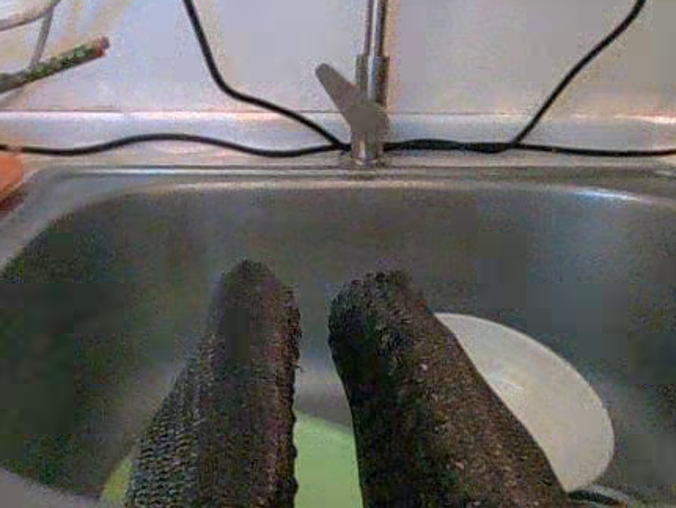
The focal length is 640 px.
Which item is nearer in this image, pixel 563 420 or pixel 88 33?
pixel 563 420

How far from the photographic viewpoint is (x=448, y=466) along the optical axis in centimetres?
6.4

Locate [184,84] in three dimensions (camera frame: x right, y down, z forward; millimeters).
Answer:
(-132, -145, 529)

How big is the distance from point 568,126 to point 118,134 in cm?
40.3

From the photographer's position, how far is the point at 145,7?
1.632 ft

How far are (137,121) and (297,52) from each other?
0.149 metres

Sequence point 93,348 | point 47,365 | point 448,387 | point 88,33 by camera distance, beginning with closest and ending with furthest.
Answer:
point 448,387 < point 47,365 < point 93,348 < point 88,33

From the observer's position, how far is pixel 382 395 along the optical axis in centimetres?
7.8

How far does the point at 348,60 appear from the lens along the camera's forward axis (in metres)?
0.549

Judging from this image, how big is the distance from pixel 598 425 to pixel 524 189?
18.1 centimetres

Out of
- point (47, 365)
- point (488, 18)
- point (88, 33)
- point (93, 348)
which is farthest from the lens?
point (488, 18)

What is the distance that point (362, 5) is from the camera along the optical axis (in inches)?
21.00

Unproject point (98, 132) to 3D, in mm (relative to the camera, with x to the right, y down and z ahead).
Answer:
(-203, -103, 516)

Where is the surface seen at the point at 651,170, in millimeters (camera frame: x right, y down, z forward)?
(256, -69, 544)

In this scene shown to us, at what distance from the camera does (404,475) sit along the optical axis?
0.228 feet

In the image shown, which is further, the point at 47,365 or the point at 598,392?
the point at 598,392

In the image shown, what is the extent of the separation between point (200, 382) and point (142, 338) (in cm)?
39.7

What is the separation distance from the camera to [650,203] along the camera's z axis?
0.489m

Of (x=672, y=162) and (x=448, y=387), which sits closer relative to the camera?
(x=448, y=387)

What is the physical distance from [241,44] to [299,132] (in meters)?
0.088

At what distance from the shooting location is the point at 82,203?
15.96 inches

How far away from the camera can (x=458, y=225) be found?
0.507m

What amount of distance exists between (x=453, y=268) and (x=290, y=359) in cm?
44.5
